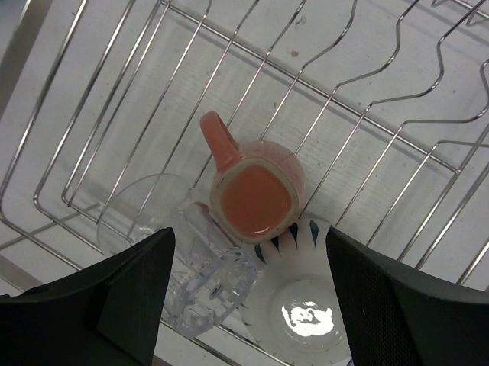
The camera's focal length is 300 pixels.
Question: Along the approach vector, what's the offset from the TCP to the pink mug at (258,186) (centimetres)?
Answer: ~2.0 cm

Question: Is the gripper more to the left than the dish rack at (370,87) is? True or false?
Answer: true

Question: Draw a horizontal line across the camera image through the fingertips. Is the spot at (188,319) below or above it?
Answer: below

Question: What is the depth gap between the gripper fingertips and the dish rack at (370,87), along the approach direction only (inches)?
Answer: ~5.8 in

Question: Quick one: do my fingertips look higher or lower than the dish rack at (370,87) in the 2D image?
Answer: lower

